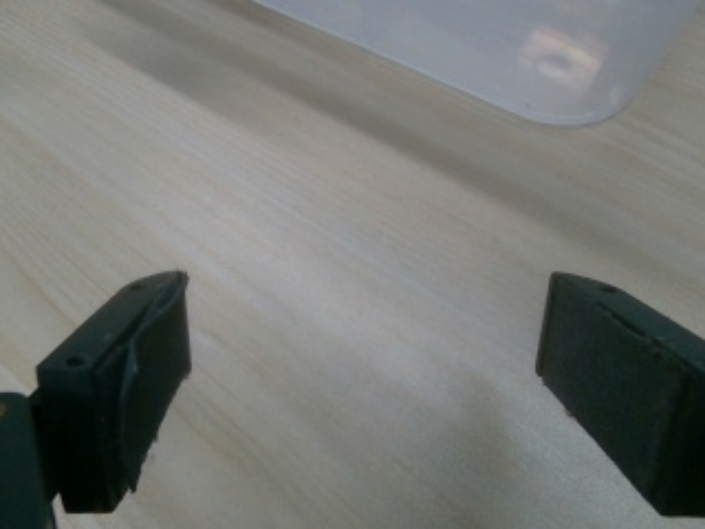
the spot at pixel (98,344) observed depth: 6cm
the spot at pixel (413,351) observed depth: 13cm
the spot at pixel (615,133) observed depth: 17cm
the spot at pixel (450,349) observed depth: 13cm
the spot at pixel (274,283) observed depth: 14cm
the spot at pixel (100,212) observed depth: 16cm
